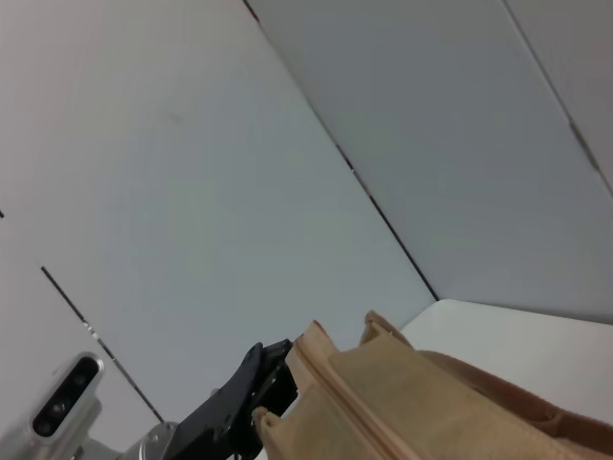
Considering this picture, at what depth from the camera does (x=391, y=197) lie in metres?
0.850

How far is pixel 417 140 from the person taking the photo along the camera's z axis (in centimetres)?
71.0

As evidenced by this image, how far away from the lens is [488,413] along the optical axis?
23.6 centimetres

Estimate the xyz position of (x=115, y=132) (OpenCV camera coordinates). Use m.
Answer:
(-0.239, -0.122, 0.802)

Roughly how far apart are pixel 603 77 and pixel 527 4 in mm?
77

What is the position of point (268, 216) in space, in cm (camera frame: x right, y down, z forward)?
(-5.1, -1.9, 86.4)

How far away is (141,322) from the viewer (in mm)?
819

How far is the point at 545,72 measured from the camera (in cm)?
49.8

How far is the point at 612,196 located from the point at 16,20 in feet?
2.221

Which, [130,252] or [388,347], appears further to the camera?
[130,252]

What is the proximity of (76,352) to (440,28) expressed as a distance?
0.568m

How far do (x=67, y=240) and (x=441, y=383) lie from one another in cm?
63.1

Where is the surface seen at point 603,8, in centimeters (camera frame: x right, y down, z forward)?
(19.6, -14.6, 42.4)

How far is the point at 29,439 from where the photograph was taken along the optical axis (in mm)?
432

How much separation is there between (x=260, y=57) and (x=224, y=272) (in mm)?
291

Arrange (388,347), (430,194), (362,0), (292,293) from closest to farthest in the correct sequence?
(388,347) < (362,0) < (430,194) < (292,293)

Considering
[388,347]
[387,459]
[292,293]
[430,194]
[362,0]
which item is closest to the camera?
[387,459]

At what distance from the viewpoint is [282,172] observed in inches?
34.20

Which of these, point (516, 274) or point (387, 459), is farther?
point (516, 274)

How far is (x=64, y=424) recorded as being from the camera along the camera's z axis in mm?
453

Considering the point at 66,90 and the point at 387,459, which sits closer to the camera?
the point at 387,459

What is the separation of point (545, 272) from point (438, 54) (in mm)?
251

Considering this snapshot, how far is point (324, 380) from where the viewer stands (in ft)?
1.048
